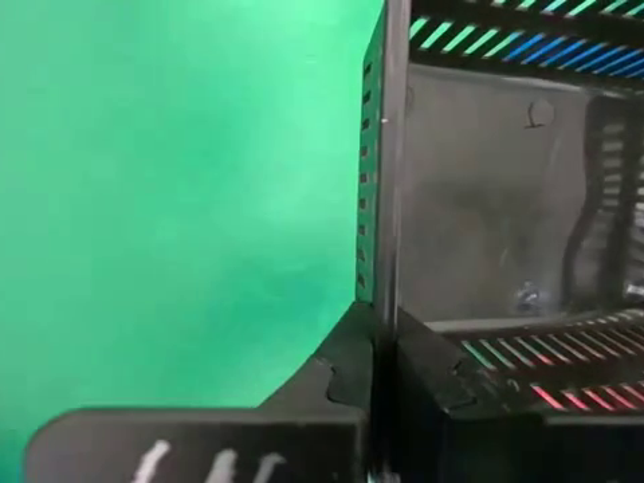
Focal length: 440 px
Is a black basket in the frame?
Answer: Yes
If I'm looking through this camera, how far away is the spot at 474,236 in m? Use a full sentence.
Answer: The z-distance from the camera to the spot at 474,236 is 0.188 metres.
